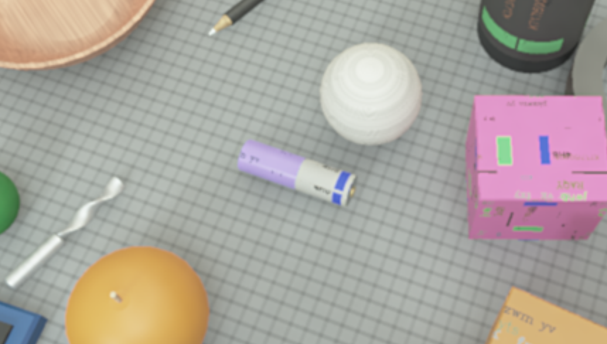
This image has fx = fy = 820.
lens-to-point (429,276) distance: 43.9 centimetres
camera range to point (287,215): 46.0 centimetres
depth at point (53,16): 52.3 centimetres
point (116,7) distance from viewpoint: 52.1 centimetres
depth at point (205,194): 47.0 centimetres
